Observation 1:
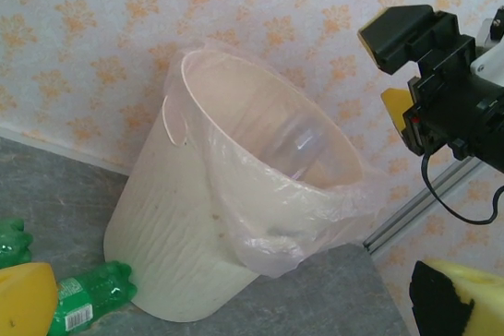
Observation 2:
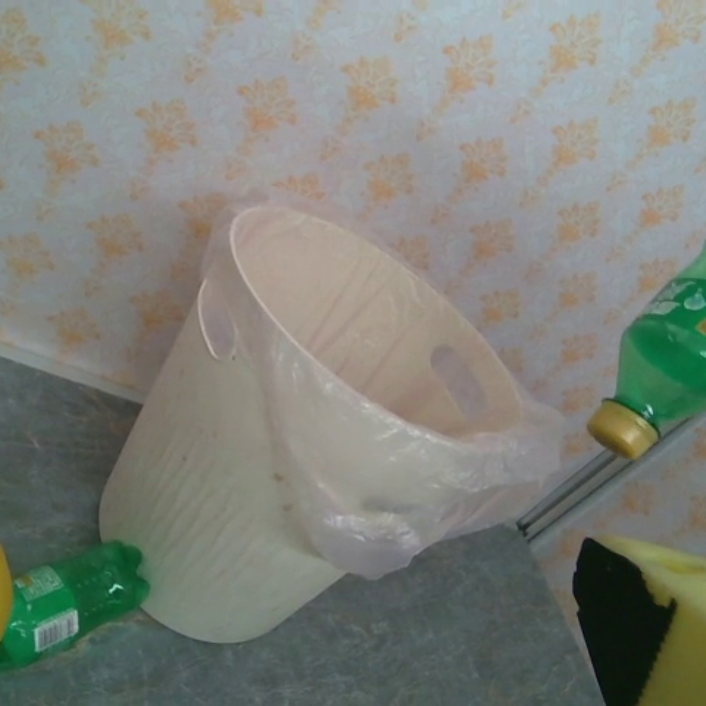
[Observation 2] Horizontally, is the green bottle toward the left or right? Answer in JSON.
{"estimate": "right"}
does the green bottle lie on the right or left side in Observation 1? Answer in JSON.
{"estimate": "left"}
